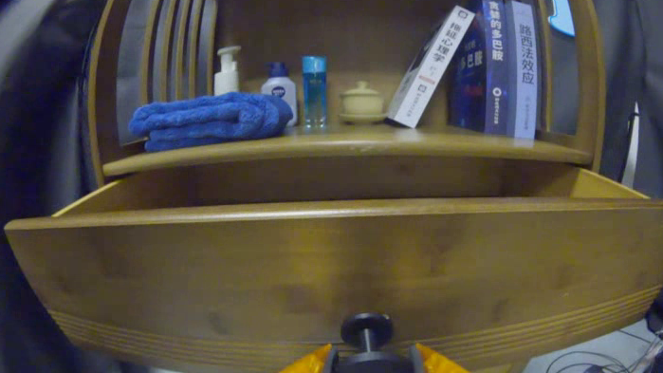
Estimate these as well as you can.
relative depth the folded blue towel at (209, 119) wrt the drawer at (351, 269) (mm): 186
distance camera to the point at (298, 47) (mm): 576
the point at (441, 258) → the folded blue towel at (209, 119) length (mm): 288
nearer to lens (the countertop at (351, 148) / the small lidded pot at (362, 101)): countertop
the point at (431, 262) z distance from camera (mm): 125
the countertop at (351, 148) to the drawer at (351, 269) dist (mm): 157
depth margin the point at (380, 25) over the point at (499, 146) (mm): 292
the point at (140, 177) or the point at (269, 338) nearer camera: point at (269, 338)
